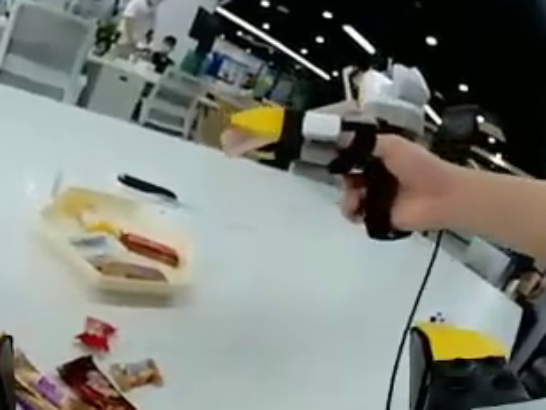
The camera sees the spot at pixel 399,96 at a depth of 34.0 cm.
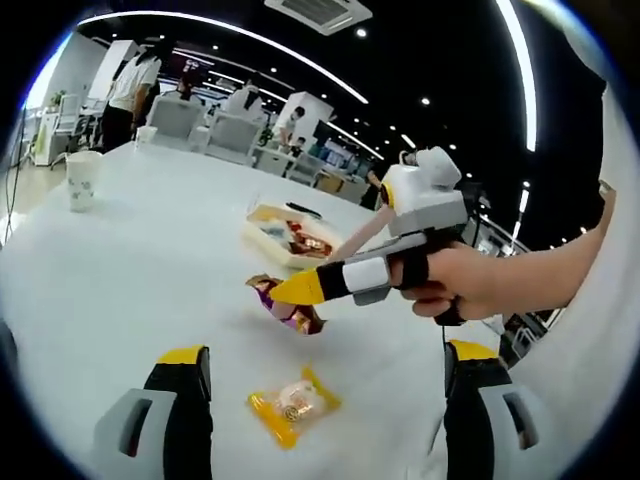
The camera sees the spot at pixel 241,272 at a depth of 27.0 cm.
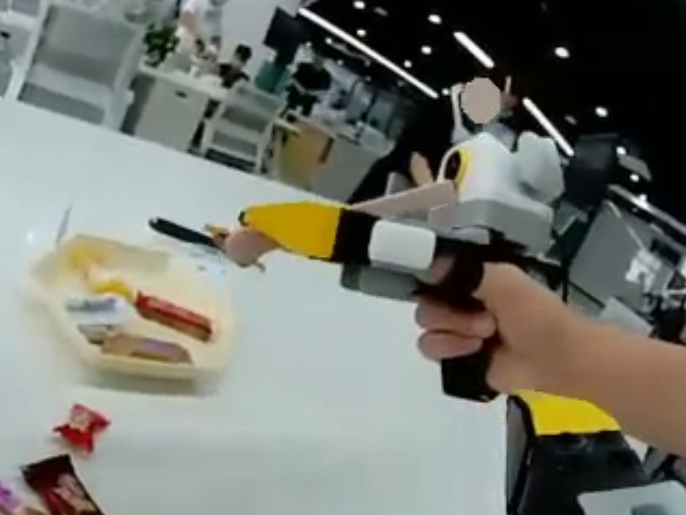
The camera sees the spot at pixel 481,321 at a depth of 25.7 cm.
